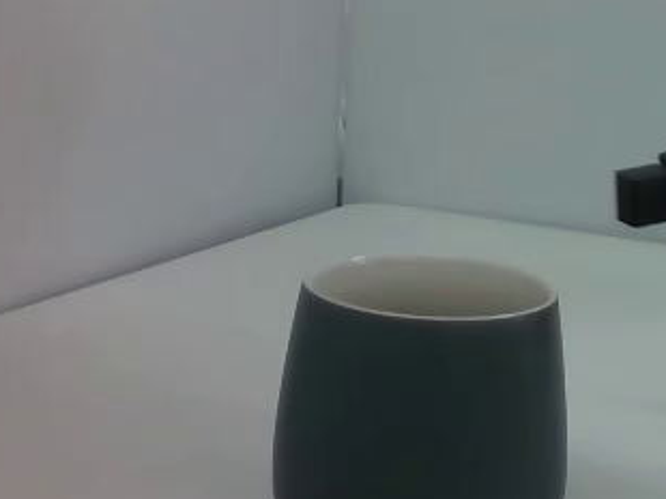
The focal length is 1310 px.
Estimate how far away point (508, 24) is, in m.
0.91
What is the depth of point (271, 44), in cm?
85.3
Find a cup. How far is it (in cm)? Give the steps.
Position in the image: (422, 422)
Endpoints: (276, 426), (563, 426)
Size in pixels = 563 - 276 = 287 px
True size ≈ 8.9 cm
Depth = focal length * true size / size in pixels = 1310 * 8.9 / 287 = 40.6 cm
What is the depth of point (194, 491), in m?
0.46
